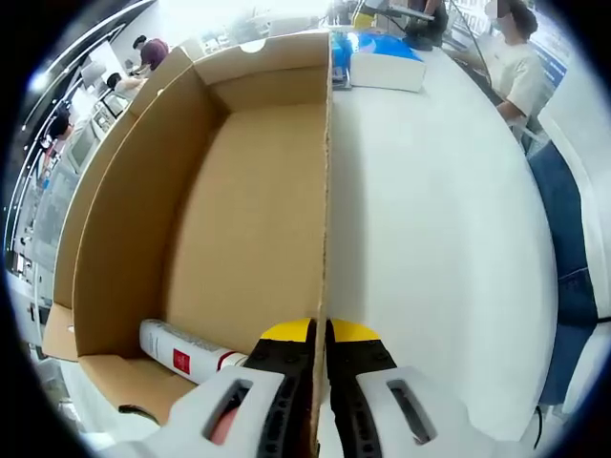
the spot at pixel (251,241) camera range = 14.5 cm
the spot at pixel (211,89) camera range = 16.6 cm
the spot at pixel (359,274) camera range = 13.4 cm
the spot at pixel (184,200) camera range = 16.6 cm
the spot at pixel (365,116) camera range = 19.1 cm
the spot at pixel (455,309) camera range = 11.7 cm
